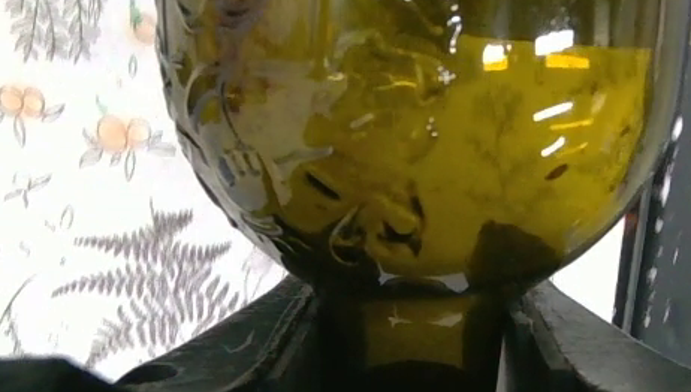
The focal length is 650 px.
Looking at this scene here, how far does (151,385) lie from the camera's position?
7.0cm

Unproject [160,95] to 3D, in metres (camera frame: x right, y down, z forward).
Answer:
(-0.066, -0.037, 0.243)

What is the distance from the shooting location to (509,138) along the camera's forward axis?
0.079m

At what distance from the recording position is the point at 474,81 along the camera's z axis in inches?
3.03

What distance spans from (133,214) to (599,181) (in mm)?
215

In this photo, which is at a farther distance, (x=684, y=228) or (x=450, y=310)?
(x=684, y=228)

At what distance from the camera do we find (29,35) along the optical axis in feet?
0.784

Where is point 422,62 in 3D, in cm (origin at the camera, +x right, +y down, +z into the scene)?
(0.9, -1.6, 7.7)

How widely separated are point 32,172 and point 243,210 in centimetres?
19.8

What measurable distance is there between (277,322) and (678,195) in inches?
7.95

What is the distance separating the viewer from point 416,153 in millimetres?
80

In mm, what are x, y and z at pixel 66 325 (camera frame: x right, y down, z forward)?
(-115, 54, 288)

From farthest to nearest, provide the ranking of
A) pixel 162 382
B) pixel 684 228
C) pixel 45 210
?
1. pixel 45 210
2. pixel 684 228
3. pixel 162 382

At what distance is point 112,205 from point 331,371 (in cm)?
18.2

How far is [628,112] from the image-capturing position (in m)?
0.082

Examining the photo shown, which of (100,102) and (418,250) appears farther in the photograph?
(100,102)

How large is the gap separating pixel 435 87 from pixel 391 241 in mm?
21

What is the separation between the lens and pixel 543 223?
3.29 inches

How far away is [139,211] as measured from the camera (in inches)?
10.37

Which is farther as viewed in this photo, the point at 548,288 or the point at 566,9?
the point at 548,288

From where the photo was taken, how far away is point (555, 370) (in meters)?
0.075

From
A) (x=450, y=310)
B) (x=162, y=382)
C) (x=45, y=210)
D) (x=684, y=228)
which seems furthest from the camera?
(x=45, y=210)
